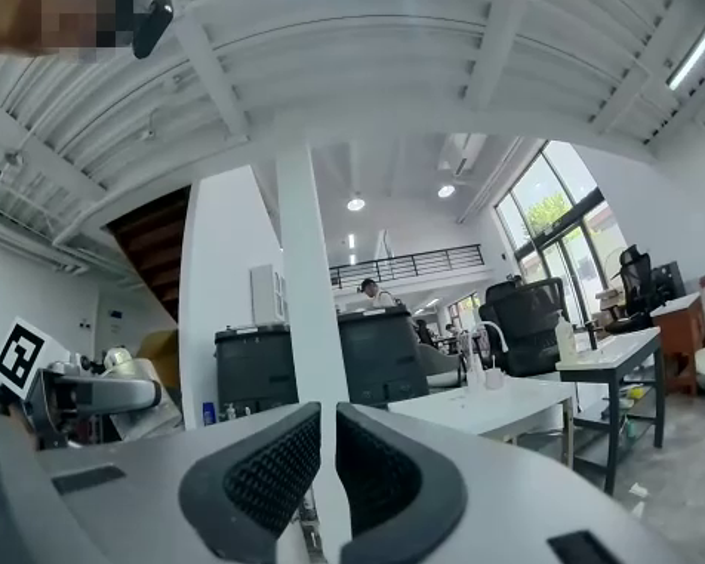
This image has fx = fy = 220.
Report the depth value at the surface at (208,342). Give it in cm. 138.2 centimeters from the camera.
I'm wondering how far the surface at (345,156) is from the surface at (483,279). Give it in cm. 577.0 centimeters or so.
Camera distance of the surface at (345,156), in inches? Somewhere near 223.5 inches.
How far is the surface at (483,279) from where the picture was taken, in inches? Approximately 280.4 inches.
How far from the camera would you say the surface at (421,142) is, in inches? Roughly 210.4 inches.
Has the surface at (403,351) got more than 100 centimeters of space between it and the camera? Yes.
